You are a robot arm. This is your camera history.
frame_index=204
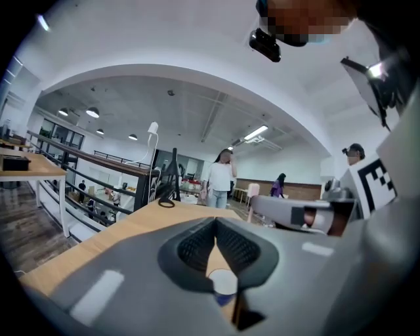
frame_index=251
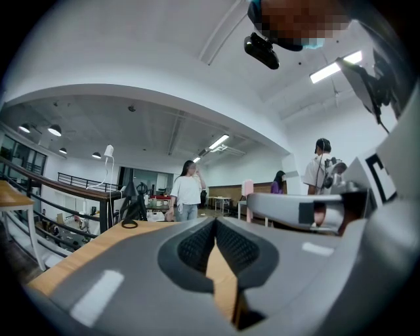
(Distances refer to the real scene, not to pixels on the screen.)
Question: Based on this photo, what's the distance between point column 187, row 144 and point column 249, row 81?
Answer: Roughly 3.80m

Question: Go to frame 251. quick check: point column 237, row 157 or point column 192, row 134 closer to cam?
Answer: Point column 192, row 134

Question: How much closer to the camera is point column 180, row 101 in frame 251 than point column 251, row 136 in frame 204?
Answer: 2.31m

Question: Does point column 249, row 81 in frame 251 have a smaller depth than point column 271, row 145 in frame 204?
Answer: Yes

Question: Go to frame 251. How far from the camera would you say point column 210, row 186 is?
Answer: Roughly 6.51m

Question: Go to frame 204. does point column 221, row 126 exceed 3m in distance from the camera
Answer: Yes

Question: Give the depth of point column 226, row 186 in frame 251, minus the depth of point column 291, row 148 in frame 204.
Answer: 2.02m

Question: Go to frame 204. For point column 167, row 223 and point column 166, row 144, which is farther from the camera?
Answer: Point column 166, row 144

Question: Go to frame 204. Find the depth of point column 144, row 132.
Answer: Roughly 4.74m

